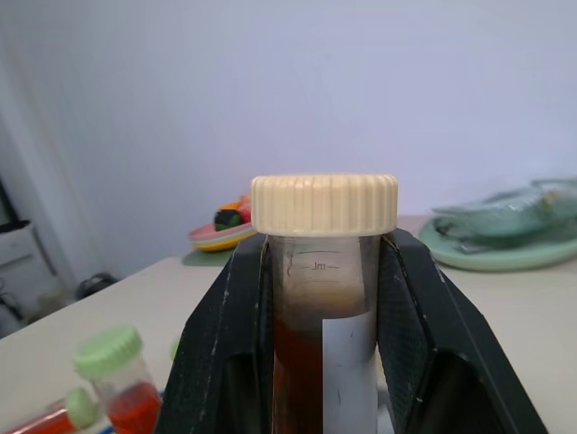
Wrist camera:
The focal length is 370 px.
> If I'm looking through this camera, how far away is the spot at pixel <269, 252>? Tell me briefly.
Estimated at 8.4 cm.
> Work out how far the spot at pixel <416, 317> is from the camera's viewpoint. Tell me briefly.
Around 6.3 cm.
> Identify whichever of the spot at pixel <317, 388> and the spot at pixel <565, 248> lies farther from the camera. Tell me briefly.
Looks like the spot at pixel <565, 248>.
